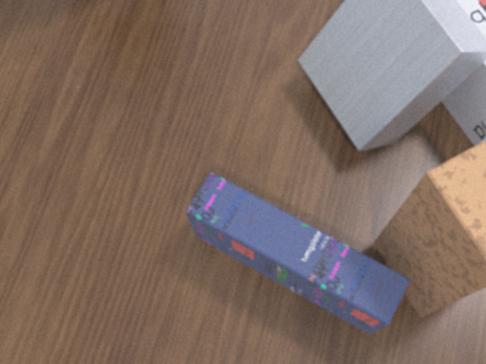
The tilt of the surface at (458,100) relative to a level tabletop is 90 deg.
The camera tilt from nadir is 20 deg.
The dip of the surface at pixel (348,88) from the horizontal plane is 54 deg.
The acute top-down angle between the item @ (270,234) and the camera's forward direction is 55 deg.
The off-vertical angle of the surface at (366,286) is 90 deg.
